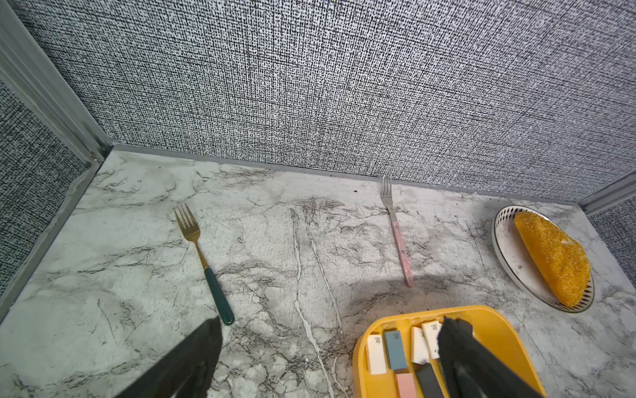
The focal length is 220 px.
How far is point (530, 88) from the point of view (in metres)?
0.372

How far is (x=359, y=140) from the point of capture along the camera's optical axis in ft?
1.461

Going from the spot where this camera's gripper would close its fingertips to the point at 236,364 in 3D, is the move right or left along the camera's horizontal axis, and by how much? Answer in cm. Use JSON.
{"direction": "left", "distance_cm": 11.3}

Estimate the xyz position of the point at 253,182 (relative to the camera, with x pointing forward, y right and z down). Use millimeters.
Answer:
(420, -134, -35)

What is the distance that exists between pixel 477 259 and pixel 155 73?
24.93 inches

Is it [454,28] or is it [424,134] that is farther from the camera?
[424,134]

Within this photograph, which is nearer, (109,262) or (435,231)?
(109,262)

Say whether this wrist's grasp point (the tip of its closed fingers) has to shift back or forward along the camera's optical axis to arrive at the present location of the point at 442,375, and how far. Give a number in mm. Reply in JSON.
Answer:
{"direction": "back", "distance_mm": 22}

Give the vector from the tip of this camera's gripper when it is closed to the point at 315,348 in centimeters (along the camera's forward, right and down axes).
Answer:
(21.3, -1.3, 13.9)

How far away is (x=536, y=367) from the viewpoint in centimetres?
35.4

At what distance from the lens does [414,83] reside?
1.192 ft

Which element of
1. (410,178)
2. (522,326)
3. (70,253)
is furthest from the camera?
(410,178)

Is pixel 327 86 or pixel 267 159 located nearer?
pixel 327 86

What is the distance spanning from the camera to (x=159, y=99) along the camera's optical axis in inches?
14.57

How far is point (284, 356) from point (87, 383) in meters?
0.217

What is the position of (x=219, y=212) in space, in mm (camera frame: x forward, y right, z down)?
(377, -179, 16)

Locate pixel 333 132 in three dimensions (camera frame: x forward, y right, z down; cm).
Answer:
(43.0, 1.7, -12.6)

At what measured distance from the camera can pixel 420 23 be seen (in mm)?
301

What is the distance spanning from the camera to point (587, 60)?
0.341 meters

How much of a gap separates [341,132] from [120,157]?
15.70 inches

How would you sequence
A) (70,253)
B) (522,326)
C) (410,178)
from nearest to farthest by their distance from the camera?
(70,253) < (522,326) < (410,178)

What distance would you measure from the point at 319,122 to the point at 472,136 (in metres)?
0.306

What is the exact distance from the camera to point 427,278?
39.2 cm

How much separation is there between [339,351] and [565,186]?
68.0cm

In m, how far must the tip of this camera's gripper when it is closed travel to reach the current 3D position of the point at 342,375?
0.265

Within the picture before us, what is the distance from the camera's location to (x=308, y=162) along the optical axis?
480mm

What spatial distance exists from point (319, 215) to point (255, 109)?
20.9cm
